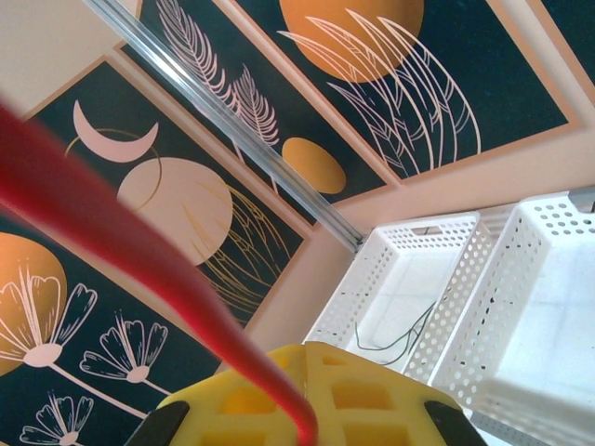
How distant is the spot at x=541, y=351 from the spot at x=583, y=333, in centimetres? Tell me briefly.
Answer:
Roughly 4.7 centimetres.
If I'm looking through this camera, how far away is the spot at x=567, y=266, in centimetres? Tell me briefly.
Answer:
Roughly 46.6 centimetres.
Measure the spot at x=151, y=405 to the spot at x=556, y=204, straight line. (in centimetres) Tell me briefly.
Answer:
Around 78.1 centimetres, point to point.
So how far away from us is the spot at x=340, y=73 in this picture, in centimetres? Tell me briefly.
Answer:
Looks like 61.8 centimetres.
